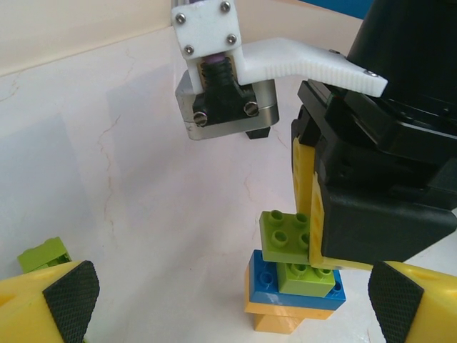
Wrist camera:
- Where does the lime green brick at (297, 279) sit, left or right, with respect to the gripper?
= right
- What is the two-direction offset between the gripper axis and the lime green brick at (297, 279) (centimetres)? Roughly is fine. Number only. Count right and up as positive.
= (4, -6)
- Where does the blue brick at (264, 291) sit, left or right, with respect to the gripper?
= right
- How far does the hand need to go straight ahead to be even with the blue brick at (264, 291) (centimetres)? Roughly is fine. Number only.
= 6
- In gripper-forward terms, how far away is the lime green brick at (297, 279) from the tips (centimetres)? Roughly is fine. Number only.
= 6
